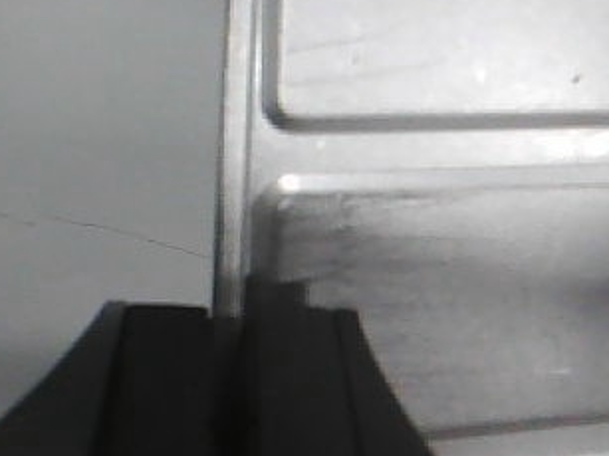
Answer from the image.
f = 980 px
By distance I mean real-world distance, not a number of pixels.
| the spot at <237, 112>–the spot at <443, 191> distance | 36 mm. |
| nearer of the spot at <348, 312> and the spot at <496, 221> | The spot at <348, 312>. |
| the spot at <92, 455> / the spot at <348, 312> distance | 42 mm. |
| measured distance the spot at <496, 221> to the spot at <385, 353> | 26 mm. |
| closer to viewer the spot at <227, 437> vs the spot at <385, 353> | The spot at <227, 437>. |
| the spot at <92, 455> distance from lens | 83 mm. |
